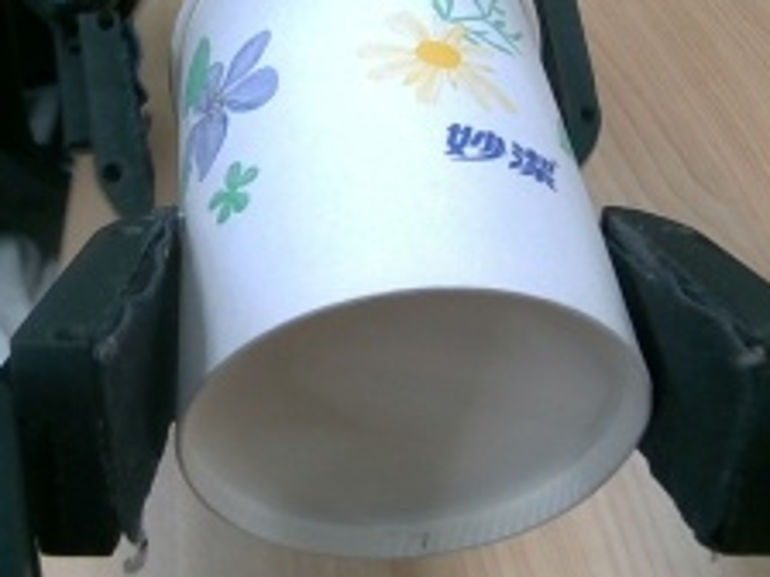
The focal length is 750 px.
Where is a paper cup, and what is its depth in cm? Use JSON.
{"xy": [414, 386], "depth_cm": 7.5}
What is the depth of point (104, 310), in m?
0.068
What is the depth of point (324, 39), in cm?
8.6
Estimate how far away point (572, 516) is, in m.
0.207
